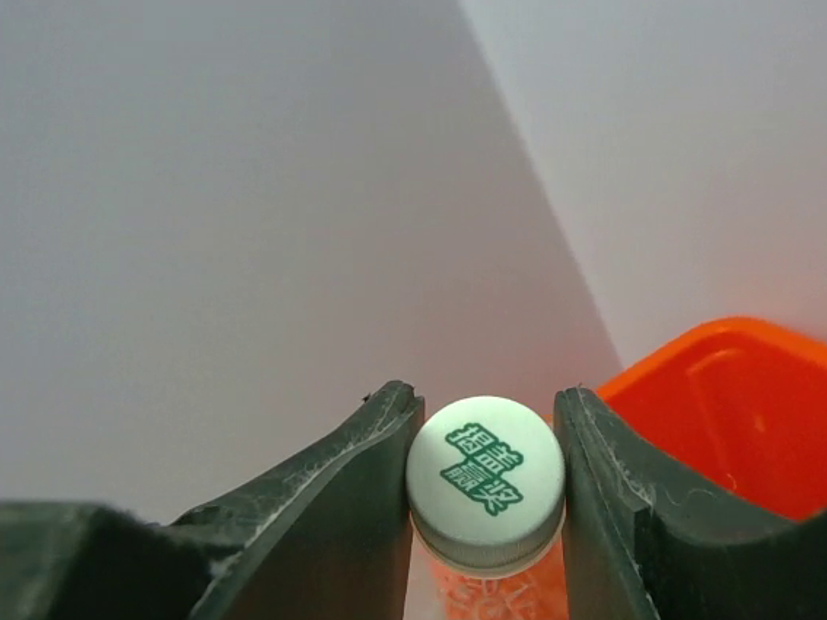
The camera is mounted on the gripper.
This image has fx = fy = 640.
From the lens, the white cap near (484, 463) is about 11.3 cm away.
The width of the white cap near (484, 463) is 2.8 cm.
